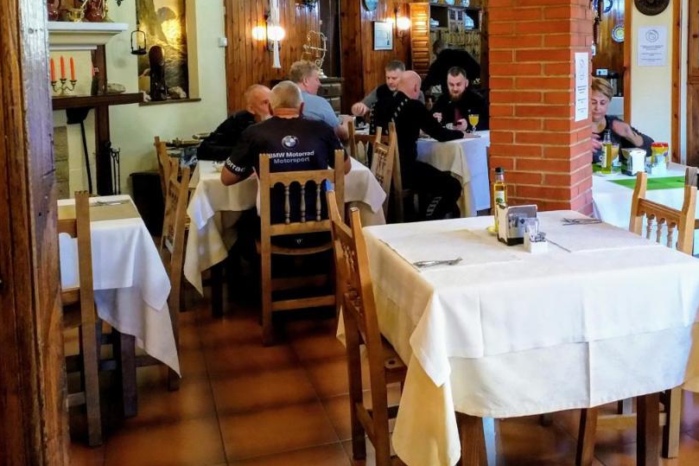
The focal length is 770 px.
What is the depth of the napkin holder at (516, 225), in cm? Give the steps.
Opposite edges: (496, 218), (537, 218)
Physical size ≈ 13.7 cm
Apparent size = 537 − 496 = 41 px
Distance = focal length × physical size ÷ apparent size = 770 × 13.7 ÷ 41 = 257.3 cm
